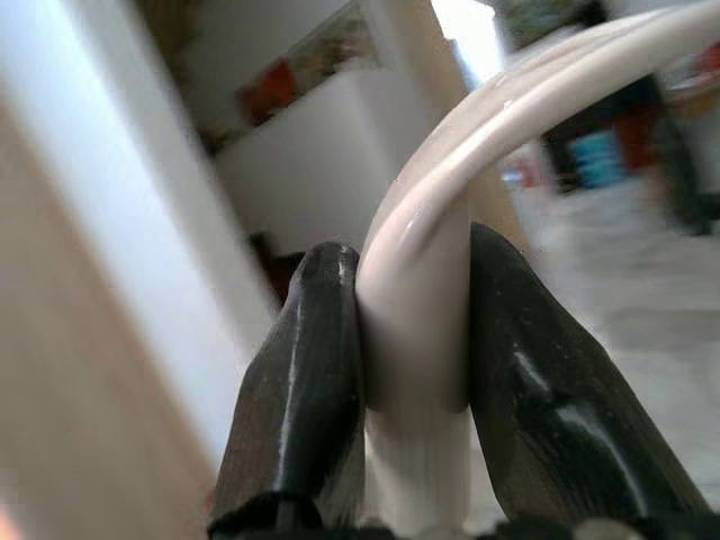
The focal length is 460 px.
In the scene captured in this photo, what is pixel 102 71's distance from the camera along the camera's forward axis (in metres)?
0.903

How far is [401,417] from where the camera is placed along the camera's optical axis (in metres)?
0.081

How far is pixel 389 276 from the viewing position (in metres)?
0.066

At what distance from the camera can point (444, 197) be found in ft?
0.199

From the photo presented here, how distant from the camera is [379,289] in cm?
6.9

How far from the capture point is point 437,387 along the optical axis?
0.076 metres

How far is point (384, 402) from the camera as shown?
0.081 metres

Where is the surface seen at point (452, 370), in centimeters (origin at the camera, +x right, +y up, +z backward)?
(1.5, -1.8, -7.5)

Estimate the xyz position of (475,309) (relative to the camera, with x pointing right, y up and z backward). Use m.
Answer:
(0.017, -0.007, -0.068)

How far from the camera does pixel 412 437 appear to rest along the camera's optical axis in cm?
8.1

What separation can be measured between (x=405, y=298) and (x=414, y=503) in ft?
0.144

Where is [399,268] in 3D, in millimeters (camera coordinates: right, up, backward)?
(6, -1, -65)

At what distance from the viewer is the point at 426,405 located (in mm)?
78
